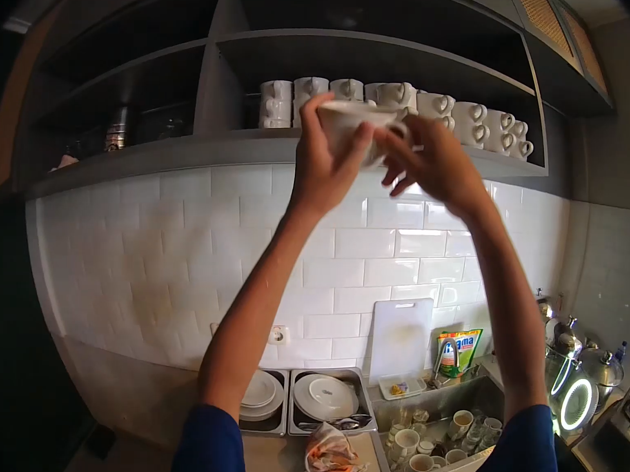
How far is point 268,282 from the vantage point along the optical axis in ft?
0.821

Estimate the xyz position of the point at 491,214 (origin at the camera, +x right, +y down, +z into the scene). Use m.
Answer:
(0.150, -0.020, 0.176)

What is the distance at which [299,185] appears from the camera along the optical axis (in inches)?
10.33

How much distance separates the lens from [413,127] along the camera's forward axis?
21.5 cm

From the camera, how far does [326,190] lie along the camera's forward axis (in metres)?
0.250

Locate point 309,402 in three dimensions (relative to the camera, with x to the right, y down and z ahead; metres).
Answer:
(-0.021, 0.529, 0.674)

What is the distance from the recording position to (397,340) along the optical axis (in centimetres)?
84.0

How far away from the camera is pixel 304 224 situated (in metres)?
0.257

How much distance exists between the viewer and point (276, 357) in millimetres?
853

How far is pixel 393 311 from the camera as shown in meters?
0.832

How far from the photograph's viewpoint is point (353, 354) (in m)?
0.862

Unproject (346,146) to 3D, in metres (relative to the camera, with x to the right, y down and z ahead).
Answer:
(0.030, -0.087, 0.232)
